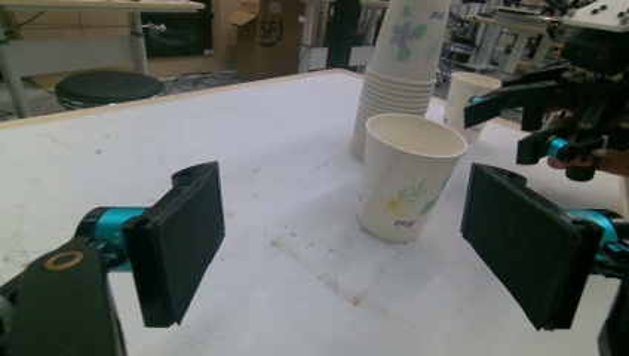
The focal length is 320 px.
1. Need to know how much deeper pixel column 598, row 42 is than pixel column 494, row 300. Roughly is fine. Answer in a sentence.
Compared with pixel column 494, row 300, pixel column 598, row 42 is farther from the lens by 0.04 metres.
